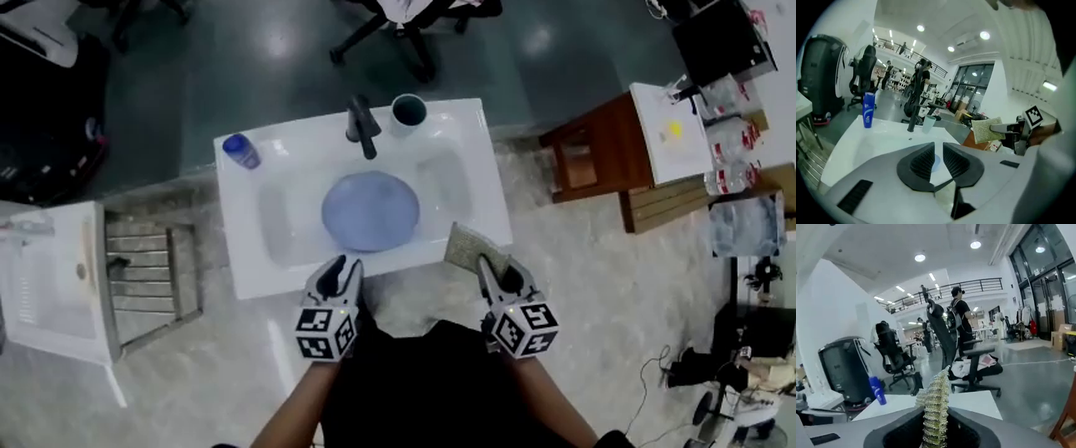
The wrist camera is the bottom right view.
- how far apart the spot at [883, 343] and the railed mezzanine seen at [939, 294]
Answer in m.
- 5.41 m
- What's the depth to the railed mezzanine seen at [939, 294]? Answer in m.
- 6.07 m
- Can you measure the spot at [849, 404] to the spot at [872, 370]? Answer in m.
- 0.64 m
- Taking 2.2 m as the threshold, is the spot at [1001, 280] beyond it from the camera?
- yes
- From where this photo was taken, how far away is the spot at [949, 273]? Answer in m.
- 5.71 m
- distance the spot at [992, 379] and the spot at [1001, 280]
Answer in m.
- 6.14 m
